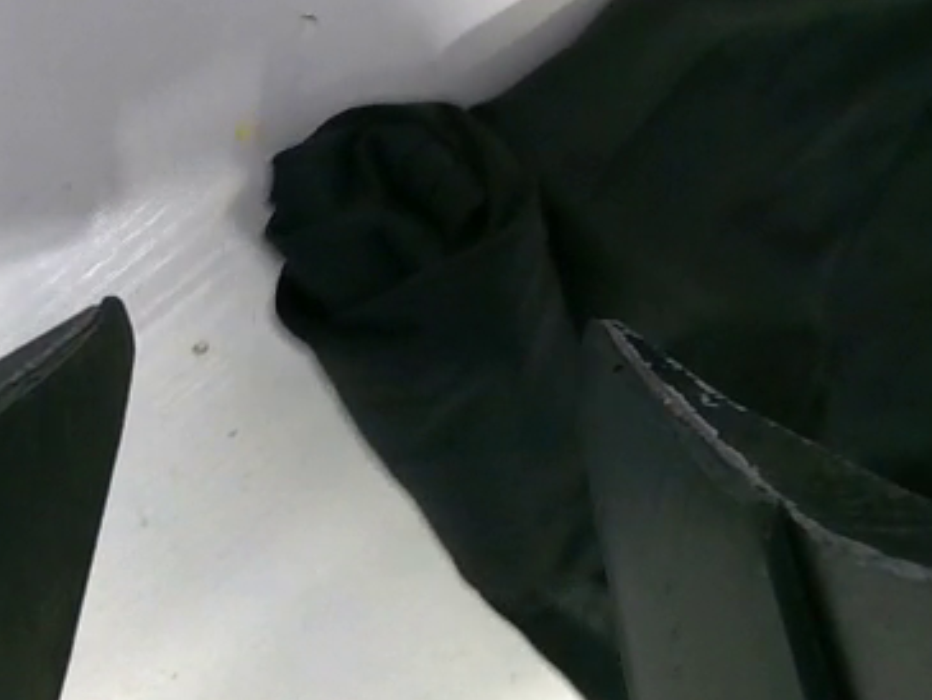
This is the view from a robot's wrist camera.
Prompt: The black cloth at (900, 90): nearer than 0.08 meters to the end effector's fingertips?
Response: no

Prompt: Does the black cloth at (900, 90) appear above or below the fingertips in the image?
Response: above

